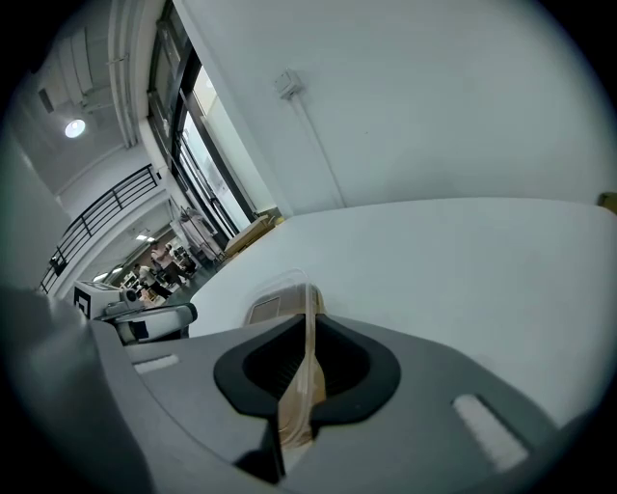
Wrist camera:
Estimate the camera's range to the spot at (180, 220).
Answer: Maybe 2.140 meters.
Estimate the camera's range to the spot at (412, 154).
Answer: Maybe 0.322 meters.
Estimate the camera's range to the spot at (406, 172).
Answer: Maybe 0.361 meters.
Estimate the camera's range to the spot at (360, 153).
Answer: Maybe 0.408 meters.
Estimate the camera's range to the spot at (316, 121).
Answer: Maybe 0.406 meters.
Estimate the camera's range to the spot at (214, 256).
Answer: Maybe 2.886 meters.
